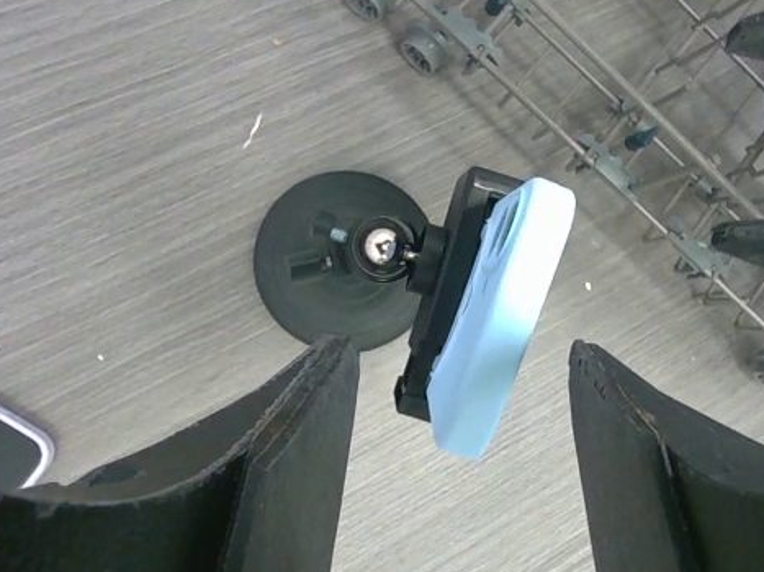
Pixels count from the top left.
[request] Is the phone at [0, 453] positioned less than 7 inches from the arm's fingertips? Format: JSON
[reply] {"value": false}
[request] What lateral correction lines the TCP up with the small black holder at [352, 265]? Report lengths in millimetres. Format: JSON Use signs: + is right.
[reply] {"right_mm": -41}
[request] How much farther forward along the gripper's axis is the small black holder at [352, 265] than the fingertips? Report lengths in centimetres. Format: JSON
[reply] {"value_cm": 7.1}
